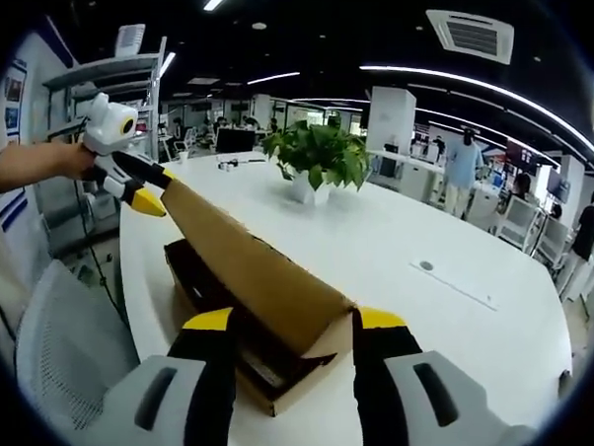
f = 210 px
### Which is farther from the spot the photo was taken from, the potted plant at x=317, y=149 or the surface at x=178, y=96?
surface at x=178, y=96

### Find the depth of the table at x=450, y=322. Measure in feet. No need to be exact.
1

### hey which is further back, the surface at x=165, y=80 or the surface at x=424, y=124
surface at x=424, y=124

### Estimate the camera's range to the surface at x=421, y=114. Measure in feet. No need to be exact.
17

